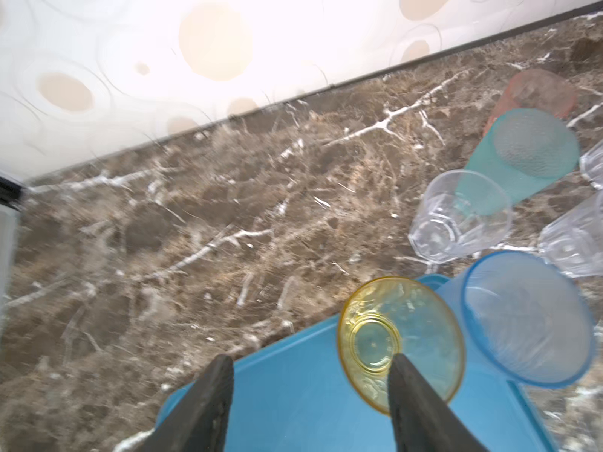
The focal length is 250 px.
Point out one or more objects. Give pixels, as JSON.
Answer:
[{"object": "grey-blue glass", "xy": [527, 316]}, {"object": "yellow glass", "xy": [401, 340]}]

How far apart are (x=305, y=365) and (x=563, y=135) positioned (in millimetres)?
353

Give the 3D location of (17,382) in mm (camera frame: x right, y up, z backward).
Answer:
(-361, -187, -336)

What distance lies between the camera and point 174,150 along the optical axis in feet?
1.441

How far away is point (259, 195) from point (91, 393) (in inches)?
12.31

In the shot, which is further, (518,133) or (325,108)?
(325,108)

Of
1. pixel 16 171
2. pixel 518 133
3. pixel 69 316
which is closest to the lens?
pixel 518 133

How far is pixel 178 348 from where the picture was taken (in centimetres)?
32.5

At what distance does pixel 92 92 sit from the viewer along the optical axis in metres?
0.383

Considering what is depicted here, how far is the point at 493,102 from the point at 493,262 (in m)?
0.337

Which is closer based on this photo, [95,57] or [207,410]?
[207,410]

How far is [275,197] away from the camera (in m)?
0.384

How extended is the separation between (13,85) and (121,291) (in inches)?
11.50

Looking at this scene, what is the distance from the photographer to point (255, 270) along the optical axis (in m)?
0.349

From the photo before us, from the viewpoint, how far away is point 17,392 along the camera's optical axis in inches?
13.06

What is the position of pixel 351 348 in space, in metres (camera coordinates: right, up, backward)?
(0.035, -0.080, -0.175)

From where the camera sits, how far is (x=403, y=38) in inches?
17.37

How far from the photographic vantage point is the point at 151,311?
34.7cm
